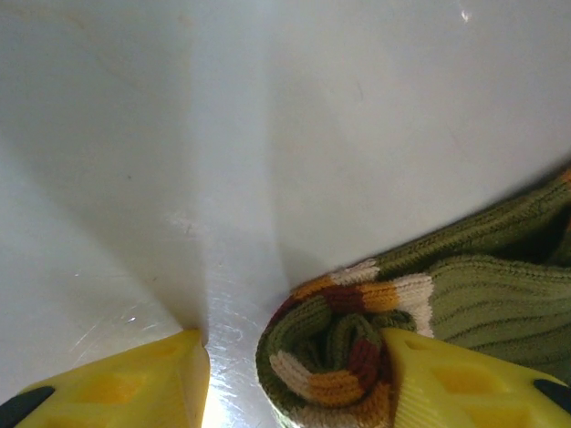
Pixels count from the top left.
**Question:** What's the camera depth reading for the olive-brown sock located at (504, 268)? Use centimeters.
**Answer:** 9.2

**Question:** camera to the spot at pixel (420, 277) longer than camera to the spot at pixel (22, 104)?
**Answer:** yep

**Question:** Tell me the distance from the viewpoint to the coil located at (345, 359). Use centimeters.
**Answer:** 8.3

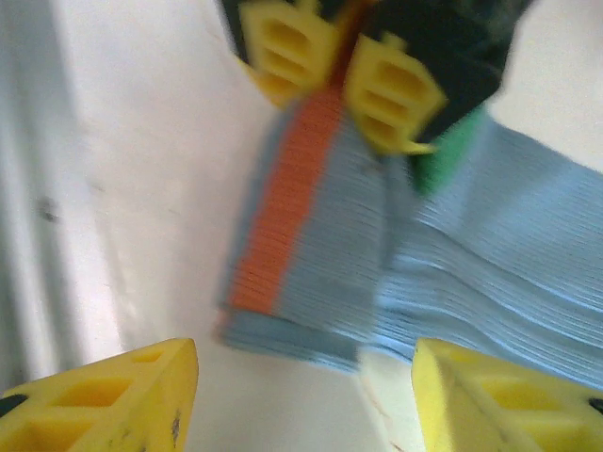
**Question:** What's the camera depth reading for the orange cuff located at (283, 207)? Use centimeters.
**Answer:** 9.2

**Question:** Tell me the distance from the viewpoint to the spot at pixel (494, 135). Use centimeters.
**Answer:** 13.9

